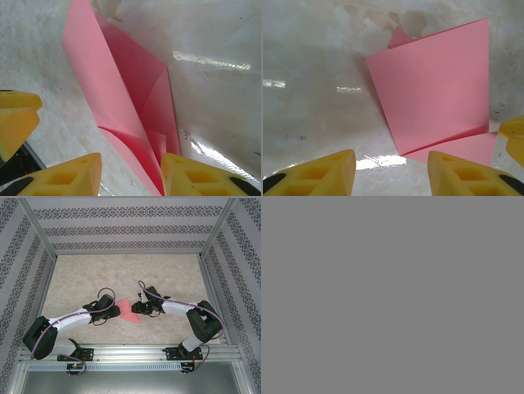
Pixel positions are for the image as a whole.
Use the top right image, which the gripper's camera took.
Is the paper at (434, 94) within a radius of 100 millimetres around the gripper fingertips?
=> Yes
